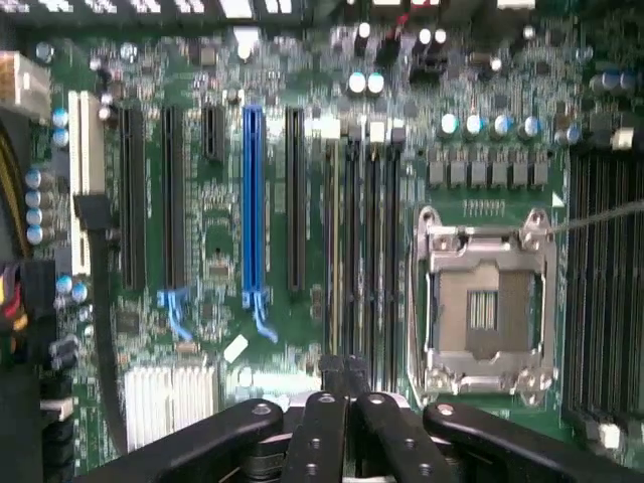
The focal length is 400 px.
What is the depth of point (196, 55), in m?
0.20
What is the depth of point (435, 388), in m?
0.20
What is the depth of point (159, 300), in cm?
20.2
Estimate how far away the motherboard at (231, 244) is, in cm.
20.5
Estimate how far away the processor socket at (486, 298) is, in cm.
20.5
